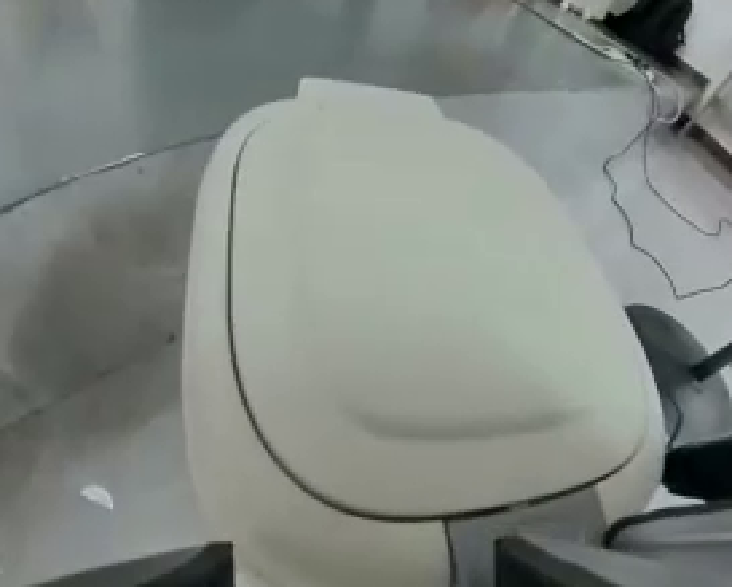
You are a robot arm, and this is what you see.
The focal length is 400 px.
Is the spot at pixel (x=89, y=290) or is the spot at pixel (x=483, y=116) the farther one from the camera?
Answer: the spot at pixel (x=483, y=116)
Camera distance of the spot at pixel (x=186, y=499) in cm?
Answer: 40.9 cm
Give me the direct distance from the spot at pixel (x=186, y=499) to the spot at pixel (x=483, y=116). Use cm.
Answer: 76.2 cm
Can you tell how far the spot at pixel (x=68, y=28) is from the camera in cm?
Answer: 53.6 cm
Using depth, how far is the spot at pixel (x=132, y=202) from the spot at pixel (x=68, y=28) in cm?
Answer: 48.1 cm
How far is the spot at pixel (x=162, y=218) from where the picture was taken in cm?
Answer: 40.3 cm
How far into the scene is the spot at pixel (x=132, y=202), counting from the camera in cm?
Answer: 37.1 cm
Estimate depth: the spot at pixel (x=245, y=25). Use cm.
Answer: 62.6 cm
